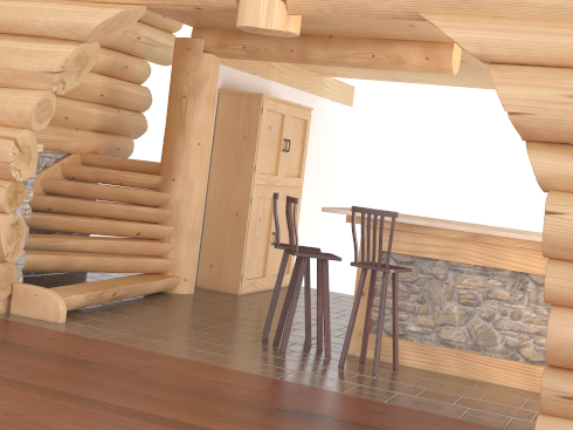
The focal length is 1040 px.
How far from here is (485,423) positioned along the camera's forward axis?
7401 mm

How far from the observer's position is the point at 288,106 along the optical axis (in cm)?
1315

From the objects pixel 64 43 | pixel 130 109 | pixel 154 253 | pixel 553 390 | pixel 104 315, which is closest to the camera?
pixel 553 390

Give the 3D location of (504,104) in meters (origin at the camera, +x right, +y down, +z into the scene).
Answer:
(1.47, -0.75, 7.22)

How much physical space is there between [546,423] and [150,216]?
5.71 meters

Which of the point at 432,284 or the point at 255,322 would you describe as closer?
the point at 432,284

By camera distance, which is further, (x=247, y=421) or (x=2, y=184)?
(x=2, y=184)

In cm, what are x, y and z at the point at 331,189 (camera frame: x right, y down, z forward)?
(73, -43, 1726)

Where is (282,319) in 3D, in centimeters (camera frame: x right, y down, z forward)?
(-4, 91, 930)

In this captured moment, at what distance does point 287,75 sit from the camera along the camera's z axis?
14666mm

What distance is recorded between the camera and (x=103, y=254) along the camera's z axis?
1089cm

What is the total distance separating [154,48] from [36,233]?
3.11 meters

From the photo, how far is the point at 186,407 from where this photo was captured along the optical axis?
259 inches

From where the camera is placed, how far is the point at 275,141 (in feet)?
42.6

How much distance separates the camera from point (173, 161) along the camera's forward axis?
11751mm

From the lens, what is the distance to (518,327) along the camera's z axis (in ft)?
29.4

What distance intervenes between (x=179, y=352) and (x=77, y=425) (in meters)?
2.60

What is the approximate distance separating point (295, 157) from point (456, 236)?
4997 mm

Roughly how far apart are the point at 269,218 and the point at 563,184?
6.25 metres

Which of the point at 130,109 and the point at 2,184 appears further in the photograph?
the point at 130,109

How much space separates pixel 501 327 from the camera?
900 cm

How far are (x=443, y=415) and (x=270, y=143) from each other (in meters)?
5.98

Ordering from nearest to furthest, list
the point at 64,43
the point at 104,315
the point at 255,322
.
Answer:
the point at 64,43
the point at 104,315
the point at 255,322
